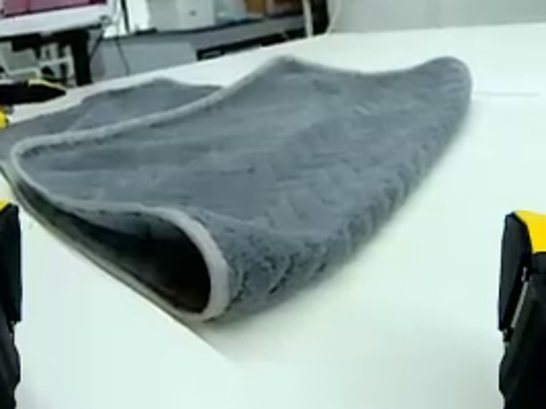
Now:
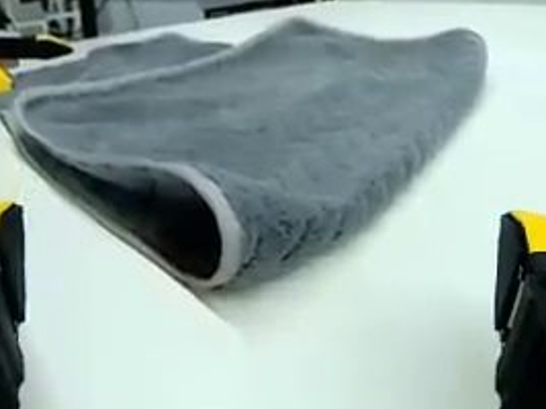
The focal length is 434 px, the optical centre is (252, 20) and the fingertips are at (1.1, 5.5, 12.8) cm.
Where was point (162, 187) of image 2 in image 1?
[155, 230]
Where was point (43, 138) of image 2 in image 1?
[41, 186]
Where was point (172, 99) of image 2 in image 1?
[164, 143]
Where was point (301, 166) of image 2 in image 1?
[289, 204]
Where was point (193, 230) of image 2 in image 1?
[185, 269]
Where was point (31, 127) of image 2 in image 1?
[29, 176]
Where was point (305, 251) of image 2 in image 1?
[292, 283]
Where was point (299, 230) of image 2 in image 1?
[284, 264]
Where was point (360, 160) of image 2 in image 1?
[345, 195]
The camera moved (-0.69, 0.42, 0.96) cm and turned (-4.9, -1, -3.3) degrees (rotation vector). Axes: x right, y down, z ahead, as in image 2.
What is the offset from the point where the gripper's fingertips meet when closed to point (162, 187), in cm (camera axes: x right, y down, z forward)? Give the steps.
In image 1: (155, 230)
Lens distortion: too large to triangulate
Depth: about 16.5 cm
Right of the camera: about -3.7 cm
Down from the camera: about 6.8 cm
From the fingertips = (right, down, depth) - fingertips = (-3.7, 6.8, 16.5) - (1.1, 5.5, 12.8) = (-4.8, 1.3, 3.7) cm
If I closed now, would that point be between the fingertips? no
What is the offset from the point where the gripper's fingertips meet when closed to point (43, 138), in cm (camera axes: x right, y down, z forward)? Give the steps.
In image 1: (41, 186)
Lens distortion: too large to triangulate
Depth: about 23.6 cm
Right of the camera: about -12.7 cm
Down from the camera: about 7.2 cm
From the fingertips = (right, down, depth) - fingertips = (-12.7, 7.2, 23.6) - (1.1, 5.5, 12.8) = (-13.8, 1.7, 10.8) cm
If I closed now, would that point be between the fingertips? no
